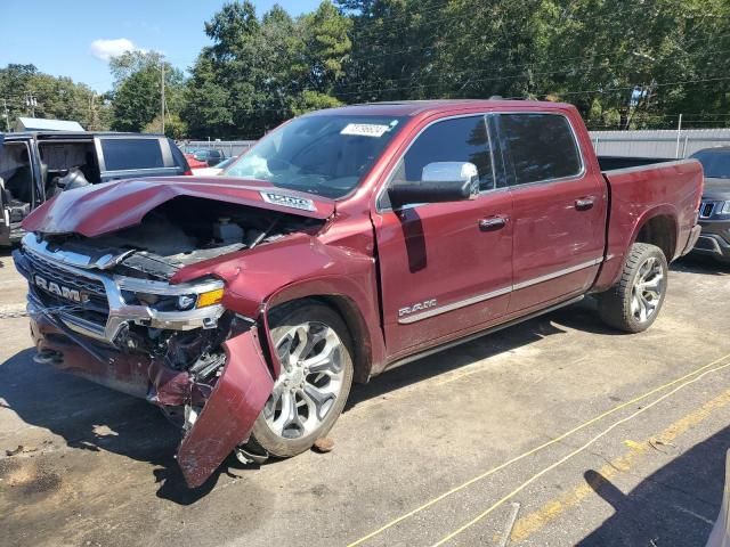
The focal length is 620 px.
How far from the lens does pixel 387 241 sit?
11.7 feet

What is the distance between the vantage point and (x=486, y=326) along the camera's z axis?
14.3ft

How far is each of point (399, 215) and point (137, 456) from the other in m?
2.00

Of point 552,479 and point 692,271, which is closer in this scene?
point 552,479

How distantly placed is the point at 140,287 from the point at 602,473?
8.27 ft

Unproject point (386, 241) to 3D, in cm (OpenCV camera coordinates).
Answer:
(12, -19, 356)

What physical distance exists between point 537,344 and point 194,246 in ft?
10.8

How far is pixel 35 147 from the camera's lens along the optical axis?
904 centimetres

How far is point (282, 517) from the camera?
291 centimetres

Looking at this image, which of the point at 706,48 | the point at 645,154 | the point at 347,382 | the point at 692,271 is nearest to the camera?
the point at 347,382

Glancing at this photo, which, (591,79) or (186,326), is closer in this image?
(186,326)

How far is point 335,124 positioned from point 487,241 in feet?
4.26

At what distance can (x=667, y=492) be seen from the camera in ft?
10.2

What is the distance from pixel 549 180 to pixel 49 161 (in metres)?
8.44

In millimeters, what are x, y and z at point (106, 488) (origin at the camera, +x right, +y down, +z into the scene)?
(-1299, 1081, 3135)

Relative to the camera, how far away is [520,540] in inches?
108

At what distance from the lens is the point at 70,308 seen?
10.8 feet

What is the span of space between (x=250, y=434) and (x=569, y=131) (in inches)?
138

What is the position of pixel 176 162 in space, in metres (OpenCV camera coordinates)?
(-3.11, -1.83, 10.27)

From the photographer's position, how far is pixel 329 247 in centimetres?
334

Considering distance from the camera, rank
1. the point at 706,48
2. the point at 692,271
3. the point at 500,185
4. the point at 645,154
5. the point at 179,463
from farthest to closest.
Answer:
the point at 706,48 → the point at 645,154 → the point at 692,271 → the point at 500,185 → the point at 179,463

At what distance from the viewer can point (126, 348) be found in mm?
3037
